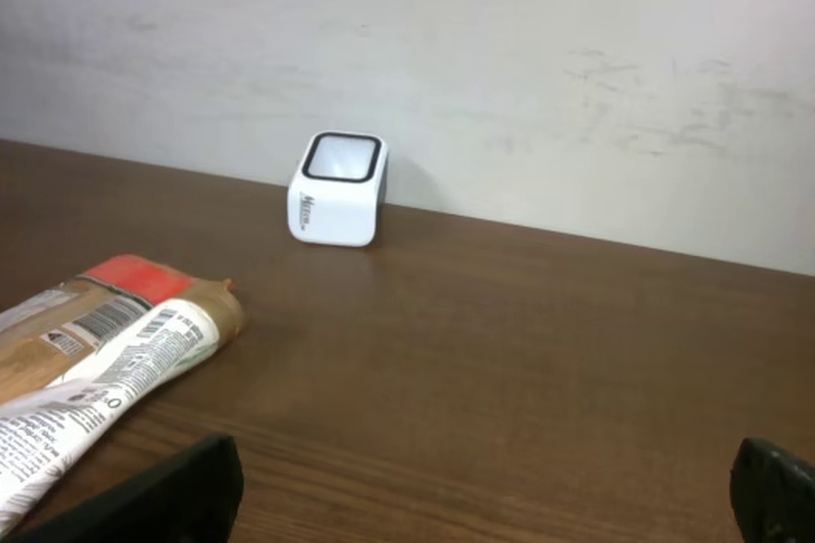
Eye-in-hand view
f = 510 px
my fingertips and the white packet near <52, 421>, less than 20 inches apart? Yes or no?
yes

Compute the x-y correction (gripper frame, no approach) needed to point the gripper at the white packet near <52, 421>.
8.7 inches left / 4.0 inches down

